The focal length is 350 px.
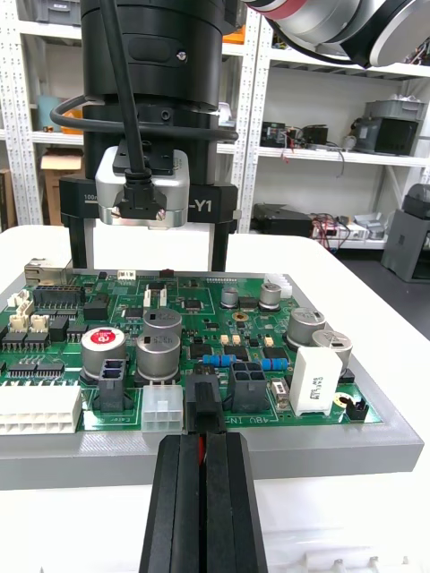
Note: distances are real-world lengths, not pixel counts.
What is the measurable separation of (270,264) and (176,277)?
48.0cm

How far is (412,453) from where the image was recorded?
5.04 inches

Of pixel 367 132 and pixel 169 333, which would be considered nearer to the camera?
pixel 169 333

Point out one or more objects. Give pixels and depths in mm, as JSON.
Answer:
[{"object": "white block", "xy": [313, 380], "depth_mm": 128}, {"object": "white socket", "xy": [161, 409], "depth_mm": 126}]

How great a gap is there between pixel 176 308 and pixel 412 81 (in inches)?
126.89

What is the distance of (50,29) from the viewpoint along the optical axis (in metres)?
1.94

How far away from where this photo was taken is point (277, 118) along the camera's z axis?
8.979ft

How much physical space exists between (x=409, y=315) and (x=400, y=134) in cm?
137.9

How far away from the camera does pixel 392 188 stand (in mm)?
2801

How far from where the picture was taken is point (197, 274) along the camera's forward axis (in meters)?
0.26

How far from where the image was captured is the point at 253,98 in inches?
82.08

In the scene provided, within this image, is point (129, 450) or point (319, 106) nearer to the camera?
point (129, 450)

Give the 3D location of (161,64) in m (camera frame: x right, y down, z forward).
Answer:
(-0.029, -0.130, 0.204)

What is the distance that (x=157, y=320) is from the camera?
16.5 centimetres

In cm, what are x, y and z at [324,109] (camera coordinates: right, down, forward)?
(88.6, -138.2, 274.2)

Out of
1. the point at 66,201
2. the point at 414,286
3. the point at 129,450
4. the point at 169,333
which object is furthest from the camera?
the point at 414,286

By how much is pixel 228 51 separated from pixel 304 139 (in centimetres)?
92.8

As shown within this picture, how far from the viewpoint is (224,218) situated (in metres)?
0.23
